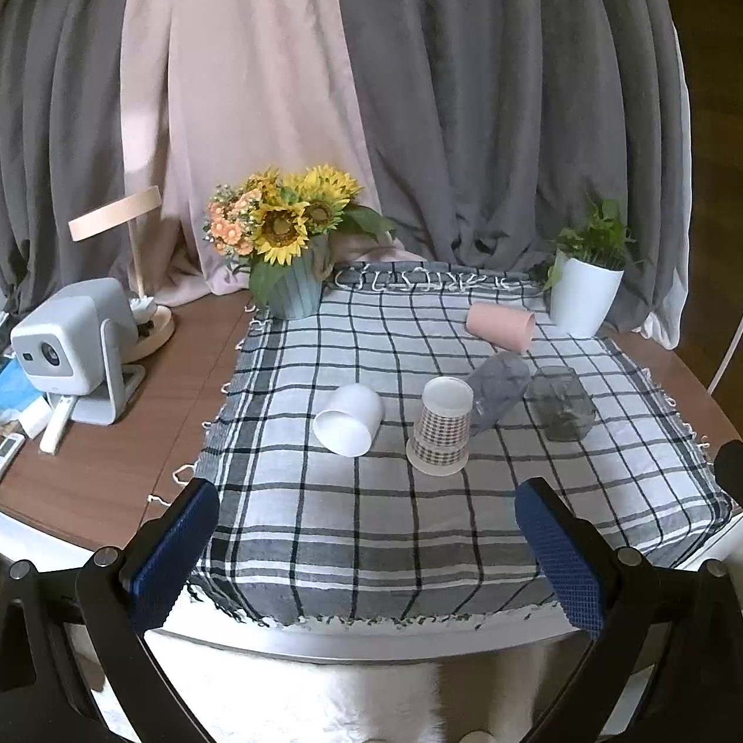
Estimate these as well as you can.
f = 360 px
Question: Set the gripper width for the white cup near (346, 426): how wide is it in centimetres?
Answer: 6.3 centimetres

